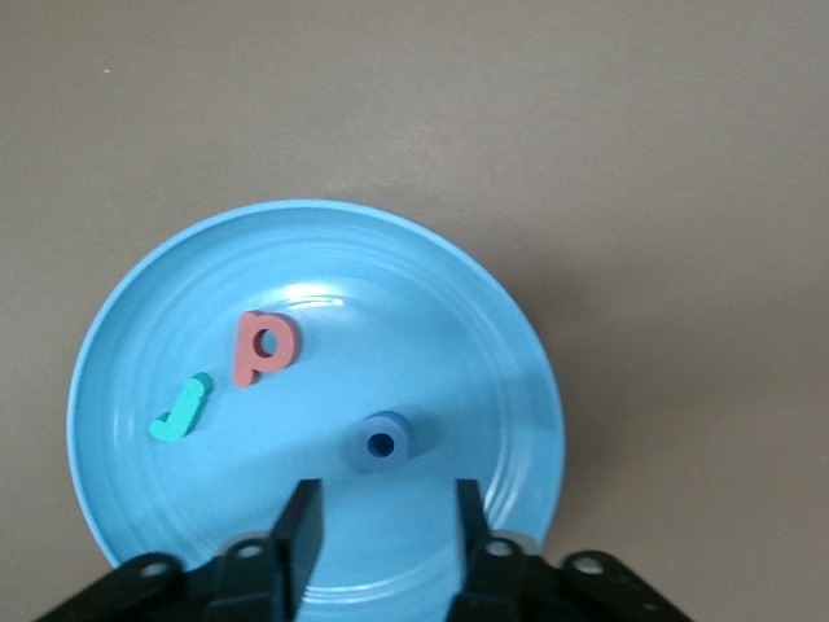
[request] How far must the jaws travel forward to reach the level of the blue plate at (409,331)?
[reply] 46 mm
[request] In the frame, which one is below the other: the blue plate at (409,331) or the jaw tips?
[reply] the jaw tips
